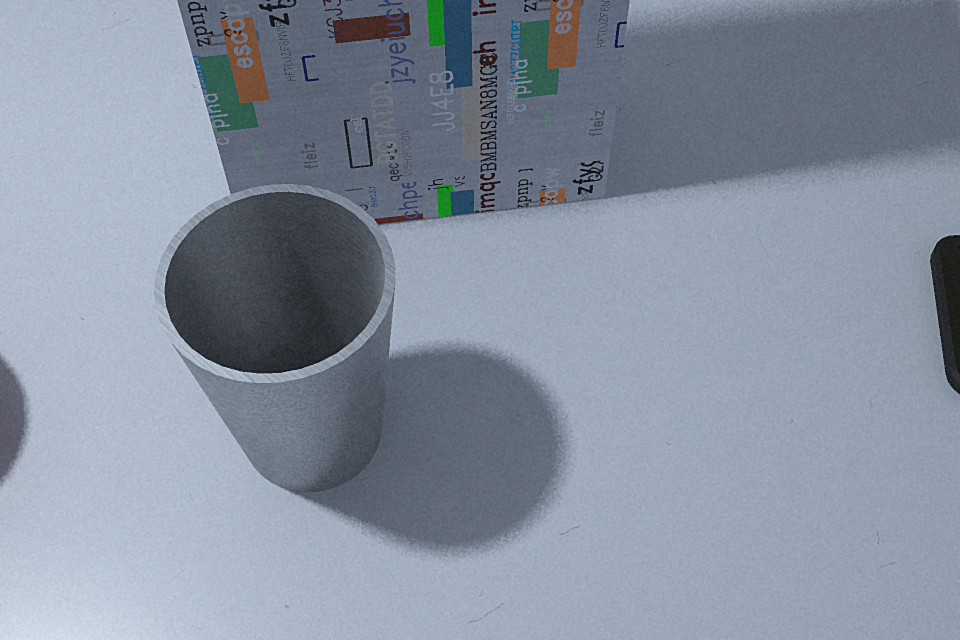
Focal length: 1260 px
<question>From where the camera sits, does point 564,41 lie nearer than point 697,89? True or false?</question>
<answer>true</answer>
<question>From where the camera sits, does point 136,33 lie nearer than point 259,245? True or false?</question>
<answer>false</answer>
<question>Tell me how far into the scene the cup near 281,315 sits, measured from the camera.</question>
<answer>about 16.7 inches</answer>
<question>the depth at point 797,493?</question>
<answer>about 16.8 inches</answer>
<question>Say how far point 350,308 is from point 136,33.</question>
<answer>about 8.2 inches</answer>
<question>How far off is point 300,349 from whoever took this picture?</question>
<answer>about 17.3 inches</answer>
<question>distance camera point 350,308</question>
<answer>about 16.3 inches</answer>
